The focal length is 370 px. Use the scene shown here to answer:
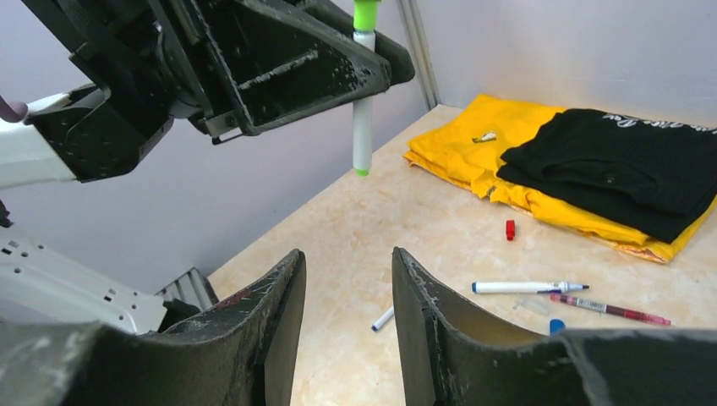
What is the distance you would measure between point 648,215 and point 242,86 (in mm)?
514

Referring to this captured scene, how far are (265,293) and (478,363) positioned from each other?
6.2 cm

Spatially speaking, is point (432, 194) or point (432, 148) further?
point (432, 148)

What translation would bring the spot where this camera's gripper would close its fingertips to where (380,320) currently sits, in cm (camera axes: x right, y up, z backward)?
(3.4, -14.2, -36.9)

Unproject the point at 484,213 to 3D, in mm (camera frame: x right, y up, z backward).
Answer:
(209, -14, -610)

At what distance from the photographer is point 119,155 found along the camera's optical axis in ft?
0.869

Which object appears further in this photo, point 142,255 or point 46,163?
point 142,255

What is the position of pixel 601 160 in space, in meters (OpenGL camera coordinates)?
(0.370, 0.069, -0.552)

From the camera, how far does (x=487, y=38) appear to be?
0.760m

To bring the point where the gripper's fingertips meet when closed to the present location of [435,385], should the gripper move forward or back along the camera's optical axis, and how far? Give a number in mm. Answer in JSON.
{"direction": "back", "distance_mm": 78}

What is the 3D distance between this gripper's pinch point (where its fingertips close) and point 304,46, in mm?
92

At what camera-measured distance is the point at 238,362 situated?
6.0cm

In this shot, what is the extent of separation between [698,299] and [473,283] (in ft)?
0.790

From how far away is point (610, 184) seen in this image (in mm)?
517

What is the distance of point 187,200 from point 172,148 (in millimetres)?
109

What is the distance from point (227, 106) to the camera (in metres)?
0.192

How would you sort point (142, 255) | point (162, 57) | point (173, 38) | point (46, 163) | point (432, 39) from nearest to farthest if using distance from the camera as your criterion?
point (173, 38), point (162, 57), point (46, 163), point (142, 255), point (432, 39)

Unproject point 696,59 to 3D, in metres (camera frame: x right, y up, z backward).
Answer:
(0.479, 0.207, -0.514)

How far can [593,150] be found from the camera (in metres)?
0.571

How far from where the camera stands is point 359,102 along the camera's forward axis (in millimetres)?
163

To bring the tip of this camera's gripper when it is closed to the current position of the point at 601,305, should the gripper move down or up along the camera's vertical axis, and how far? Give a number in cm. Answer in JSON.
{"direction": "down", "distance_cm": 9.7}

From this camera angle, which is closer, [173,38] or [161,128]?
[173,38]

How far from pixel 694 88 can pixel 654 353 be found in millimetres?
711

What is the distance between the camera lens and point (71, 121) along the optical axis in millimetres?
254

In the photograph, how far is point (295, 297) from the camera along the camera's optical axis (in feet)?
0.386

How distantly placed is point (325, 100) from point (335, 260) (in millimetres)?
509

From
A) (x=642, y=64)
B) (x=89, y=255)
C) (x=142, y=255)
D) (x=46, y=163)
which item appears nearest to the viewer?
(x=46, y=163)
